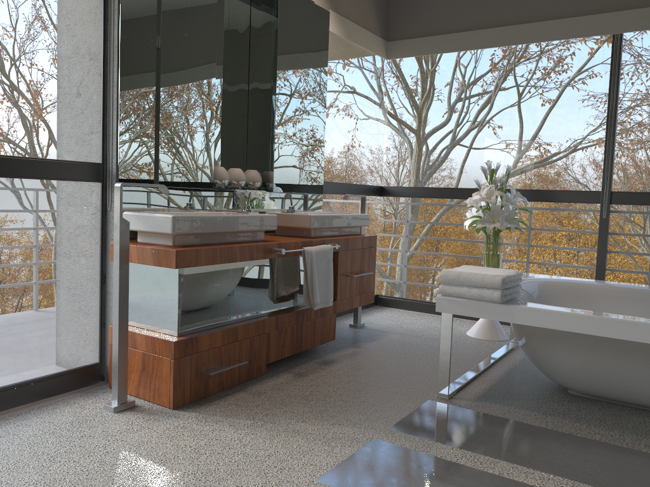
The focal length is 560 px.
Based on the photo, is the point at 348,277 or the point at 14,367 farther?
the point at 14,367

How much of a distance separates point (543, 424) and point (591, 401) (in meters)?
0.49

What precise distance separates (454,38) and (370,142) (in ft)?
8.84

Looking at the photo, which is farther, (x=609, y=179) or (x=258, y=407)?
(x=609, y=179)

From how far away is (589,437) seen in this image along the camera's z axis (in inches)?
92.4

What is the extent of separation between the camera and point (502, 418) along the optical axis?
2518mm

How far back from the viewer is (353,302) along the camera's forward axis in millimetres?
3751

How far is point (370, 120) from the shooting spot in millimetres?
7148

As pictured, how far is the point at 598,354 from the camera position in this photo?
259cm

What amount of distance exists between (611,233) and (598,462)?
18.3 feet

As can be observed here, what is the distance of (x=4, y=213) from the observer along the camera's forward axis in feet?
13.3

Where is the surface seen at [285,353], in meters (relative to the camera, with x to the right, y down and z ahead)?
(-0.22, 0.65, 3.15)

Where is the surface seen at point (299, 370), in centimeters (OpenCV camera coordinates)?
(-14, 73, 312)

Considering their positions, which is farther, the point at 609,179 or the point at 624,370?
the point at 609,179

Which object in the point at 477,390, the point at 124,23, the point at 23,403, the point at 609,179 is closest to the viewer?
the point at 23,403

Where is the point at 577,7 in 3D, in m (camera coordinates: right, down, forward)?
(1.83, -1.67, 4.07)

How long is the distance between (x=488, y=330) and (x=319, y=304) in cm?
144

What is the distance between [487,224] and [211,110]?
2.01 meters

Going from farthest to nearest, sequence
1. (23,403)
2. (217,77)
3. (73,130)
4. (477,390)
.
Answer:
(73,130), (217,77), (477,390), (23,403)

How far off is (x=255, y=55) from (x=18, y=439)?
262cm

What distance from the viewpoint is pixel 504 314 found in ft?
8.44

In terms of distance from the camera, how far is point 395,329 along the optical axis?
165 inches

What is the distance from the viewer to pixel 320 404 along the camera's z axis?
8.54 ft
